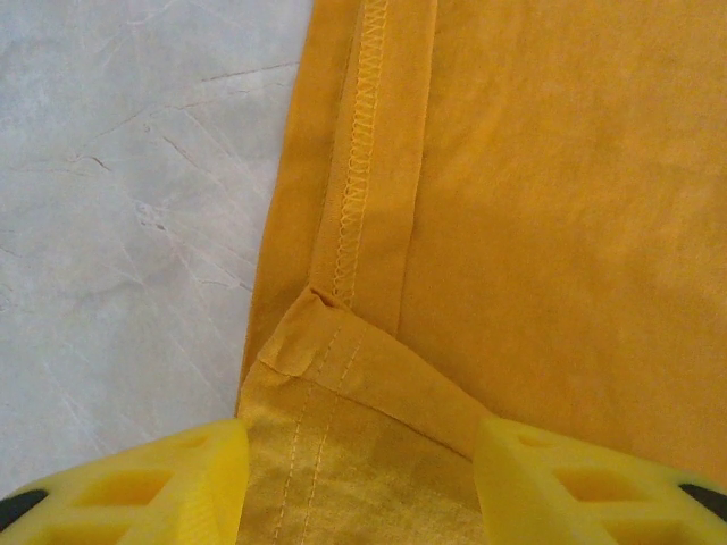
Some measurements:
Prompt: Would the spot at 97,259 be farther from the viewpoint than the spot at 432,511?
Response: yes

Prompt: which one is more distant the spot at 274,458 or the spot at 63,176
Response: the spot at 63,176

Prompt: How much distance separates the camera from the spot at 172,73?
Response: 13.7 cm

